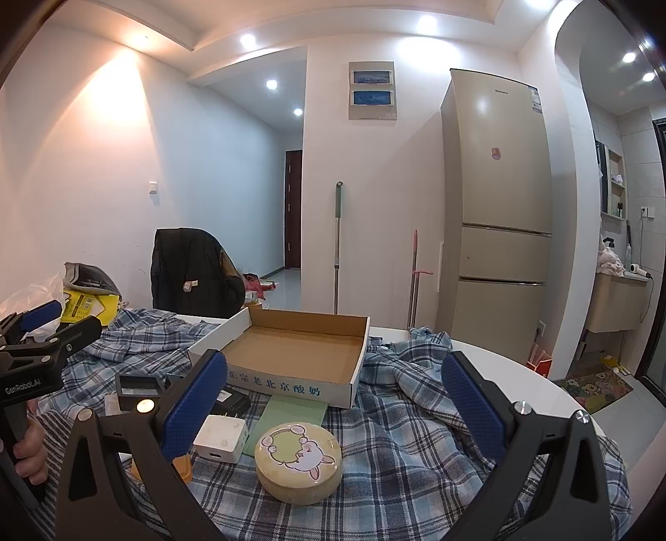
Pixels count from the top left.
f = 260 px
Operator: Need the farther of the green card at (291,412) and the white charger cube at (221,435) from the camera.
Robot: The green card
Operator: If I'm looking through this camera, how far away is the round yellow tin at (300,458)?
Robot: 0.159 meters
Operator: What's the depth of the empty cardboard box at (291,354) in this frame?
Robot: 0.398 meters
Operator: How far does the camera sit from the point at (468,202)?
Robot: 1.016 meters
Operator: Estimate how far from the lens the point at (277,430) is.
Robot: 0.187 meters
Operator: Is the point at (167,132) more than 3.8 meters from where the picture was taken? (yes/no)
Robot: No
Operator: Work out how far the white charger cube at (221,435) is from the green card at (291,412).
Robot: 0.088 meters
